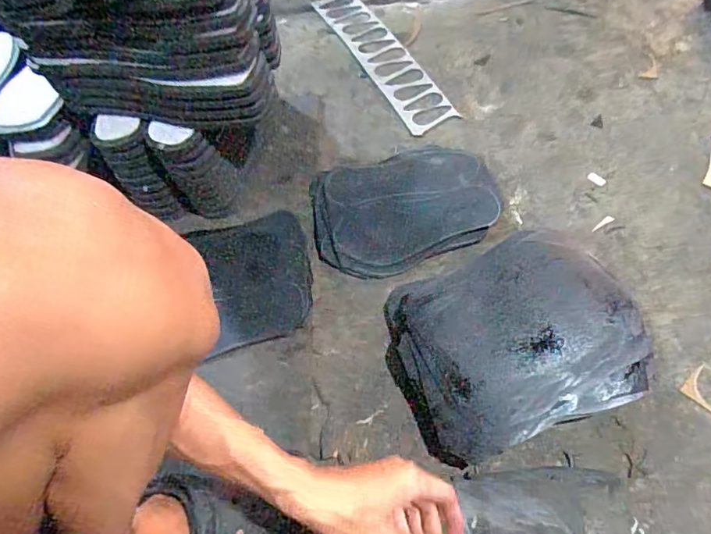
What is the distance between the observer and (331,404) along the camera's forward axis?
59.9 centimetres

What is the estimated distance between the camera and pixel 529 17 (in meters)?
0.915

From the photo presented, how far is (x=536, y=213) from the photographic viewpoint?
692 millimetres

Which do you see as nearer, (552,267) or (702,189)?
(552,267)

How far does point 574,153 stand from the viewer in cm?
73.9

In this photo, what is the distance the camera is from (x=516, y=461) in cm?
53.2

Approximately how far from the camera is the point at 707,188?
669mm

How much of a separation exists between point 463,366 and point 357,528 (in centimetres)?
21.9

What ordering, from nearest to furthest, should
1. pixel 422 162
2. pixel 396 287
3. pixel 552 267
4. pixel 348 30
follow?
pixel 552 267 < pixel 396 287 < pixel 422 162 < pixel 348 30

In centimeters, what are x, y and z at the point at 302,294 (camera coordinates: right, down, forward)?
(-6.7, 3.7, 66.8)

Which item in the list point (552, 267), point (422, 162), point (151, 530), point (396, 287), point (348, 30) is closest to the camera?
point (151, 530)

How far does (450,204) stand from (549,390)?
29.7cm

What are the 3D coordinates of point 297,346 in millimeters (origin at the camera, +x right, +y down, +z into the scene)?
(-70, 101, 637)

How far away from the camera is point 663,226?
0.649 metres

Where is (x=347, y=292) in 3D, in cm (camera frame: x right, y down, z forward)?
(-0.7, 3.4, 66.7)

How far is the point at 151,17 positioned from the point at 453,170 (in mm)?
427

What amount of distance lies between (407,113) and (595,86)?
343 mm

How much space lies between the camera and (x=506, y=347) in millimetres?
547

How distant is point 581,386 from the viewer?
51.6 cm

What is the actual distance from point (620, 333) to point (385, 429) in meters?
0.296

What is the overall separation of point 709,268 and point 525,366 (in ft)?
1.030

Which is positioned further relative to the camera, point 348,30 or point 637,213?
point 348,30

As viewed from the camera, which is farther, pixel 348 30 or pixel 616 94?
pixel 348 30
